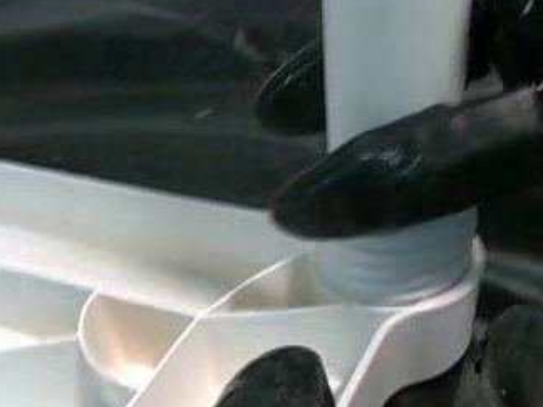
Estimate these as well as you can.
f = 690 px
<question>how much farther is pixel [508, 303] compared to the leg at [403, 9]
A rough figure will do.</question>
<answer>3 inches</answer>
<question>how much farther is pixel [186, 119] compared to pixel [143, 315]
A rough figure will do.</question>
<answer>6 inches</answer>
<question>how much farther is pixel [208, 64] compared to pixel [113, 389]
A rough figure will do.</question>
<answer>8 inches</answer>
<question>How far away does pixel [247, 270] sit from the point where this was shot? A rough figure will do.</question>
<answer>9 inches</answer>
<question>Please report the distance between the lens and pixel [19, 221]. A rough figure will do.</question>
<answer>11 inches</answer>
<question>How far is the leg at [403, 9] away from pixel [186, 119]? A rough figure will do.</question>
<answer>8 inches</answer>
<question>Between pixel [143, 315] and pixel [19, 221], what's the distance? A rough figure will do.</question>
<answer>4 inches</answer>
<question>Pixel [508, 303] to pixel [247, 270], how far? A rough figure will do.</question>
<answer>4 inches</answer>
